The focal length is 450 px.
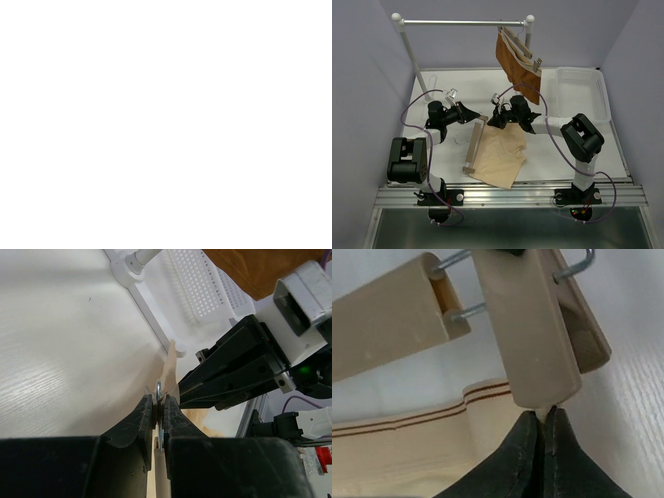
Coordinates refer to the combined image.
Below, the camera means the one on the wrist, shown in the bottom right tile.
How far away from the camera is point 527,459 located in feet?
0.33

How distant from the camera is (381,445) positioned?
26.8 cm

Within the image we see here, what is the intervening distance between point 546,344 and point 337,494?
0.20 meters

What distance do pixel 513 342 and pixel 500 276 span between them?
0.02 metres

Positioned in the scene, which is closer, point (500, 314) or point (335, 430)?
point (500, 314)

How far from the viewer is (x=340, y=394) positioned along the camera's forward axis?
293 mm

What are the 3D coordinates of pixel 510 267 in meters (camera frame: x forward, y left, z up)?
(0.117, -0.003, 0.028)

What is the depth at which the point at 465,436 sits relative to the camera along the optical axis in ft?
0.82

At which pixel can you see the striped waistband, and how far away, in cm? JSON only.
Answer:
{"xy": [343, 444], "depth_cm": 27.5}

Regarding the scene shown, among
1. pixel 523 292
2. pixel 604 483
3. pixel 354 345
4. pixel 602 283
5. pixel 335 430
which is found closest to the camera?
pixel 604 483

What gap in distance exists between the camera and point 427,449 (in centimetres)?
25.8

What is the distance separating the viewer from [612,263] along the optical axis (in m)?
0.25

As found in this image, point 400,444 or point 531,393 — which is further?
point 400,444

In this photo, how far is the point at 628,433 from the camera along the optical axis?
22.1cm

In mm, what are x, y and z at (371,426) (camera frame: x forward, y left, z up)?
(270, 72, -30)

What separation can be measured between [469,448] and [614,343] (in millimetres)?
98

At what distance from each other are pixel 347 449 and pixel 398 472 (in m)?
0.04

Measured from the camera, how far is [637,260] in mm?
247
